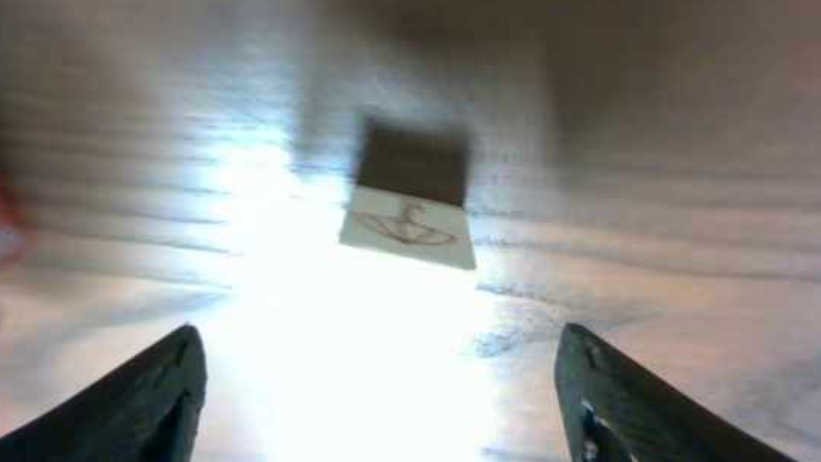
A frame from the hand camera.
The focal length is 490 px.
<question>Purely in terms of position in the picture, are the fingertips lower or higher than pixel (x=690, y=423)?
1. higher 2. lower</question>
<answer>1</answer>
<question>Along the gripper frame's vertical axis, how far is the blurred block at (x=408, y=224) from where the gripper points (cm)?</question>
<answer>Up by 1.1 cm.</answer>
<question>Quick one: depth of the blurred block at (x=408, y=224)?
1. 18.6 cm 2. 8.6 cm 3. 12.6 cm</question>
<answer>3</answer>
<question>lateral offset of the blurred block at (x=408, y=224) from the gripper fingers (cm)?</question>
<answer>Right by 0.9 cm.</answer>
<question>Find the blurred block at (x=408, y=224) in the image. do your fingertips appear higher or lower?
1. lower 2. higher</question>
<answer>1</answer>
